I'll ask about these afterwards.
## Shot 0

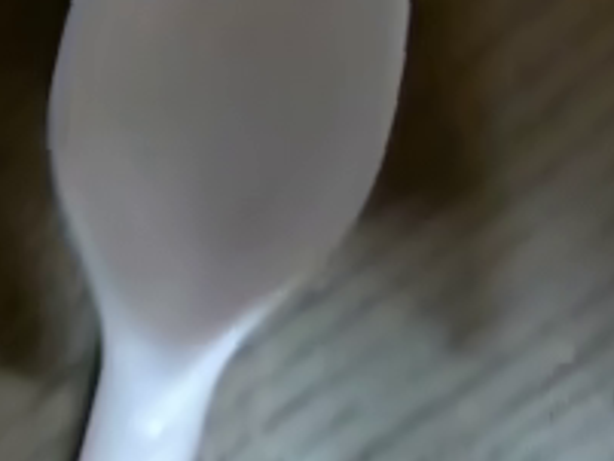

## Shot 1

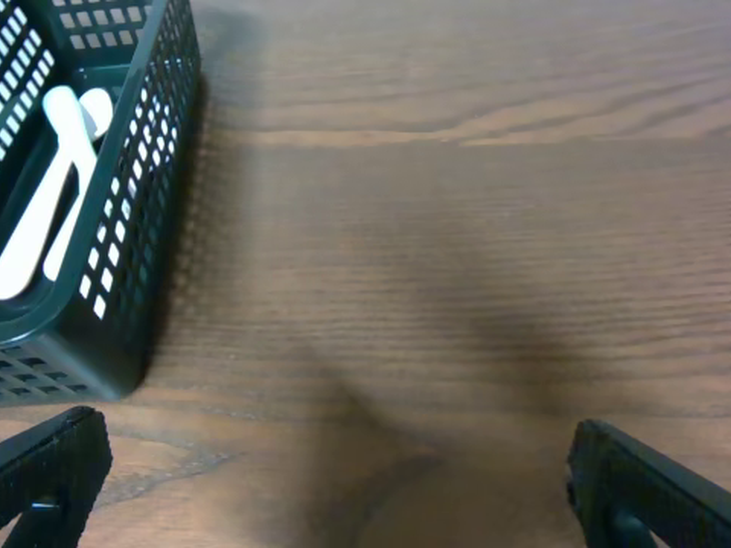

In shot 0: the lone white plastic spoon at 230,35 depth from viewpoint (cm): 10.4
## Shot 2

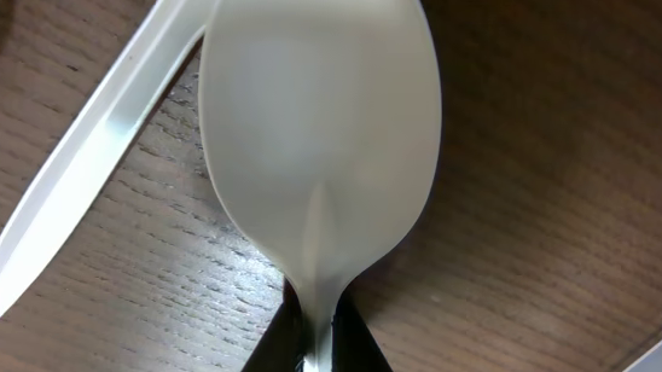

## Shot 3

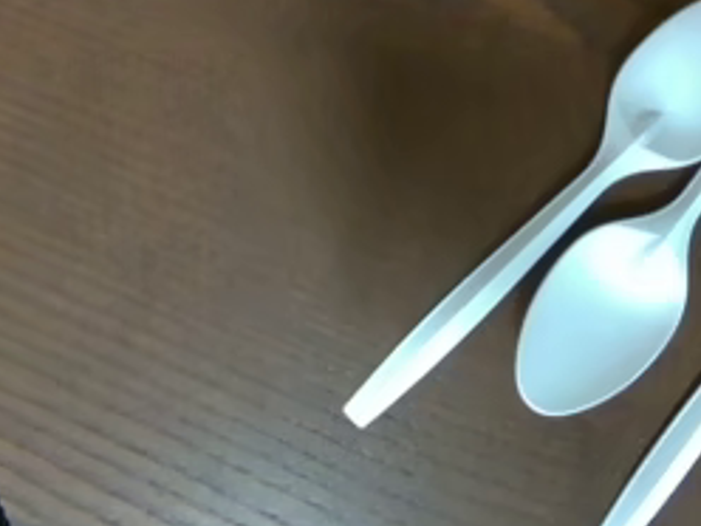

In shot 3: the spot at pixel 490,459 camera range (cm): 25.9
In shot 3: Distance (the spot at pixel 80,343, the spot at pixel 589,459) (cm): 14.7
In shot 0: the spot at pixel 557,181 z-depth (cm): 11.1
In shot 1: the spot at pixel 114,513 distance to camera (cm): 18.6
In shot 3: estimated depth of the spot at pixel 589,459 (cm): 25.6
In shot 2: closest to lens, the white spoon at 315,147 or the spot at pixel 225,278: white spoon at 315,147
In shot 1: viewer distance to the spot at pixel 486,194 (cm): 27.8
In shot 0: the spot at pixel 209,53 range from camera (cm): 10.4
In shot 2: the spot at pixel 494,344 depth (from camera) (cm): 9.9
